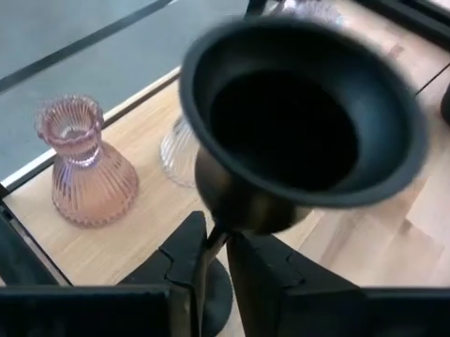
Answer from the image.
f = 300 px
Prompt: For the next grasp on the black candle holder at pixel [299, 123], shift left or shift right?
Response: Right

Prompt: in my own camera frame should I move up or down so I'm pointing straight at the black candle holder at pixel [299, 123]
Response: Up

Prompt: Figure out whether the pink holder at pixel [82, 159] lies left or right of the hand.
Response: Left

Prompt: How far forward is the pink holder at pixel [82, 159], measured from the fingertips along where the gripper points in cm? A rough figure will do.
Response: 10 centimetres

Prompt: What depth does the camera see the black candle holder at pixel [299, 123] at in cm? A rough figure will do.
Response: 8 centimetres

